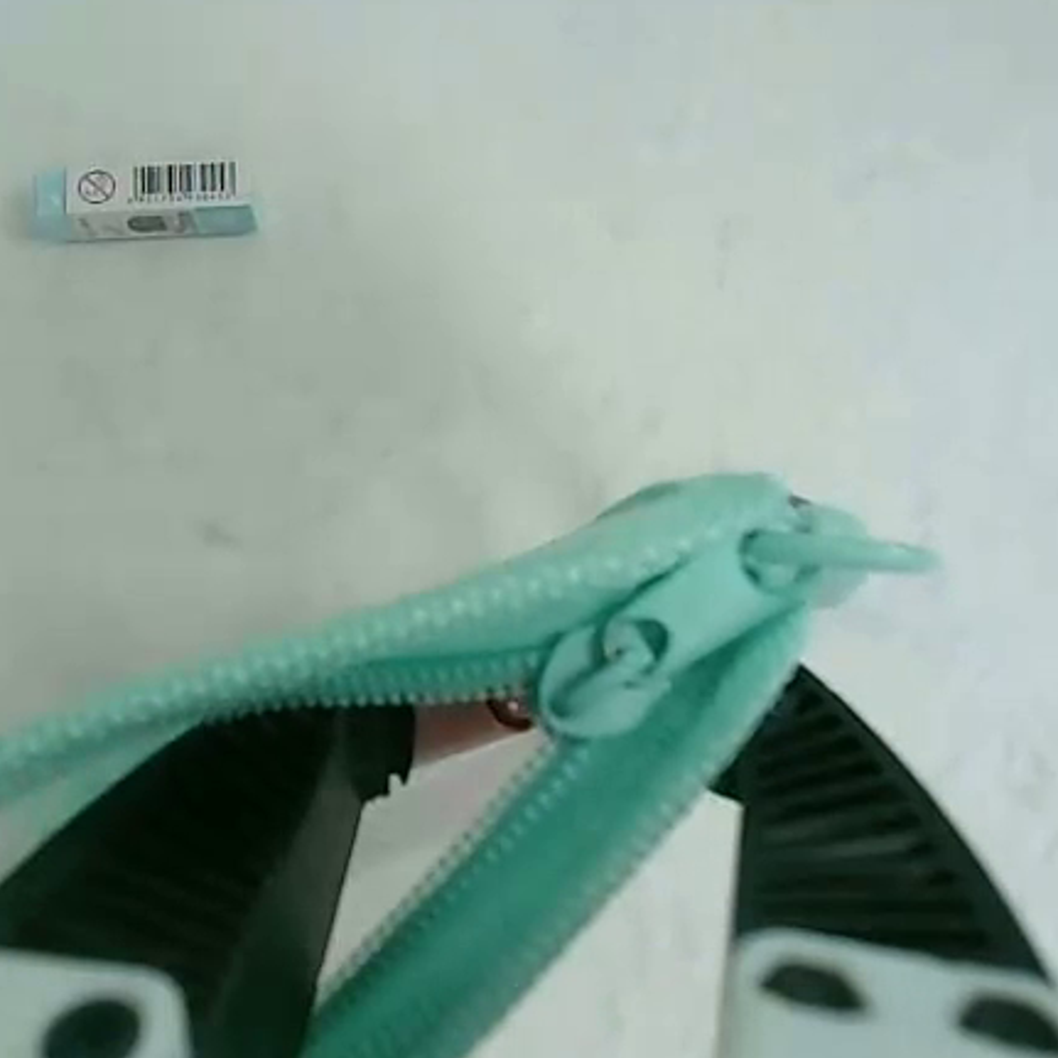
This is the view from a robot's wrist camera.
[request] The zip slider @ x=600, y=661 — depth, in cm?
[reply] 10.3 cm
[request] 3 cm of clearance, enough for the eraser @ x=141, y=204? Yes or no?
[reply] Yes
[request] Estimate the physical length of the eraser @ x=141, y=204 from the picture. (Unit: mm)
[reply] 55 mm
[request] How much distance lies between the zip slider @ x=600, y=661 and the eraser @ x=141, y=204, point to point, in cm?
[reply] 22.8 cm
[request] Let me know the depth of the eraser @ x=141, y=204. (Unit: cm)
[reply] 29.0 cm
